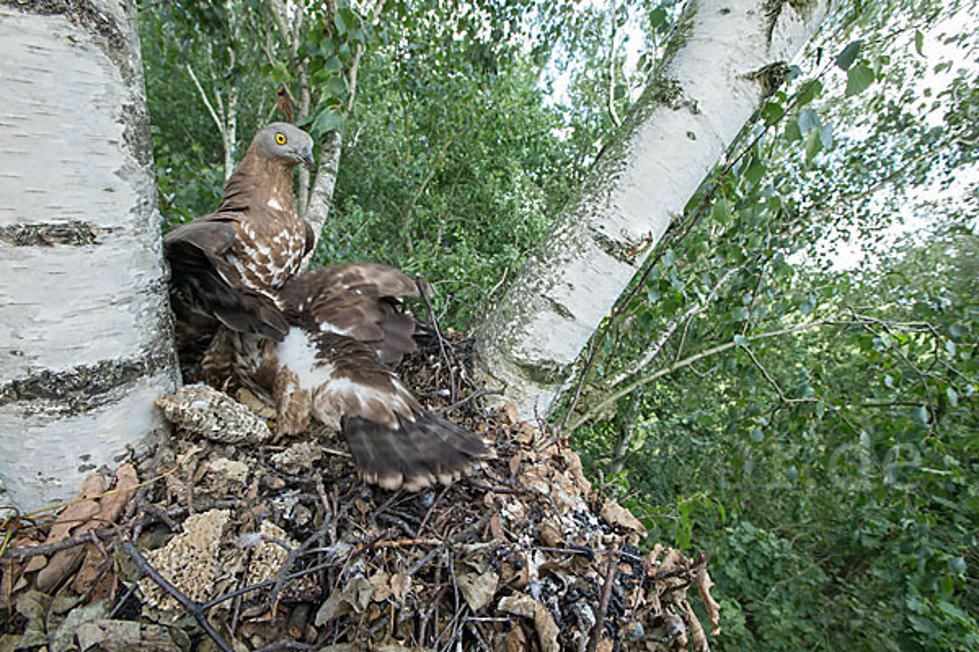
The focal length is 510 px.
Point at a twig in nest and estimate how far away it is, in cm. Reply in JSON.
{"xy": [438, 334], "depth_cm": 58.5}
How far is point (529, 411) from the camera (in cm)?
54.7
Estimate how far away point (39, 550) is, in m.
0.352
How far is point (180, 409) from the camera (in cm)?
42.2
